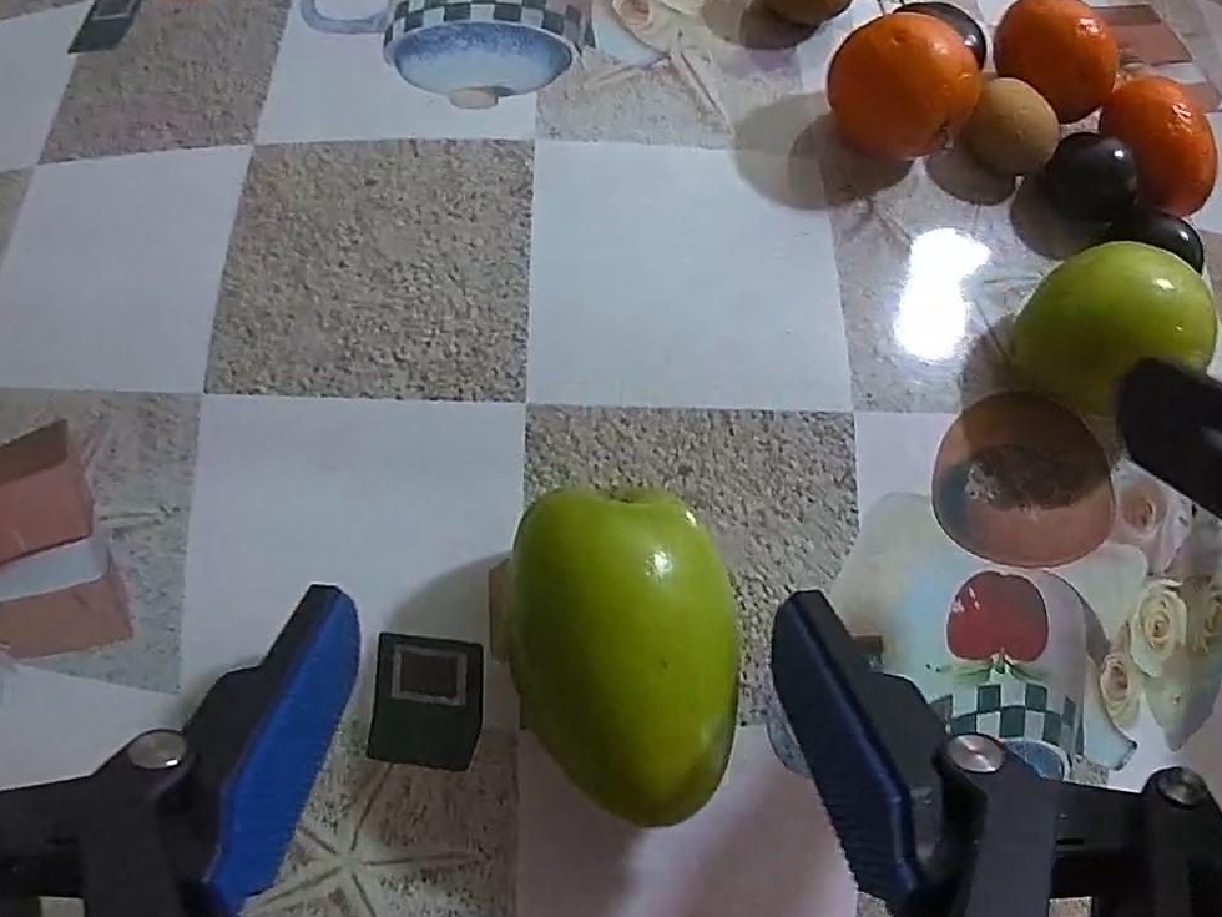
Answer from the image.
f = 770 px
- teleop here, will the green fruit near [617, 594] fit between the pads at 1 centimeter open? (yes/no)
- no
